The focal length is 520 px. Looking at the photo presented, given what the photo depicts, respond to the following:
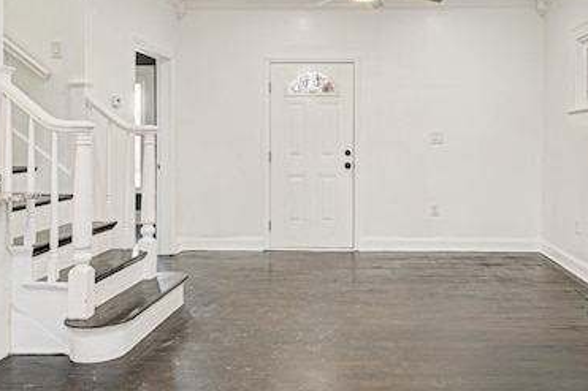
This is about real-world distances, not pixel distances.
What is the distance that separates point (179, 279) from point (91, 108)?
1.39m

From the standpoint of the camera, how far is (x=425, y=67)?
211 inches

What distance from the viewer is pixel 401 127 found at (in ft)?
18.0

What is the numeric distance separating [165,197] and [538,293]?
12.2 ft

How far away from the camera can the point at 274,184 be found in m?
5.75

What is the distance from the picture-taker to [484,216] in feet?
17.8

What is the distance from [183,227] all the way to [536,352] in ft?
13.0

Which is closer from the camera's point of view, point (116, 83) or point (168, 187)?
point (116, 83)

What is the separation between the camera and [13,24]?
13.1 feet

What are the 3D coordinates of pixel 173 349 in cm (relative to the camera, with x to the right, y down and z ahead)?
(-66, 86, 314)

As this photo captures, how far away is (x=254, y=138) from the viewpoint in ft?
18.6

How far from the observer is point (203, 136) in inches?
227

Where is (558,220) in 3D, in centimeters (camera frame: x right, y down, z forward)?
(262, 26, 487)

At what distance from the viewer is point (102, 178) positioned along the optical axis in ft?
13.8

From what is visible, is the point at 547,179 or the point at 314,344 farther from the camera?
the point at 547,179

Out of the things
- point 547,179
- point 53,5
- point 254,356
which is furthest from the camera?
point 547,179

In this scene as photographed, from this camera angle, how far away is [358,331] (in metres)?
3.30

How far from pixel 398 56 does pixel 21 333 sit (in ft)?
13.5

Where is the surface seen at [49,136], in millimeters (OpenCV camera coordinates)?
(-1770, -448, 4041)

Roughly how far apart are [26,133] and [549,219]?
476 cm

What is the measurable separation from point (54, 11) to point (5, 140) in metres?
1.35

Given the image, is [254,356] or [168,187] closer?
[254,356]

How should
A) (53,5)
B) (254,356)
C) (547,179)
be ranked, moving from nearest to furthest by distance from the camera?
(254,356), (53,5), (547,179)
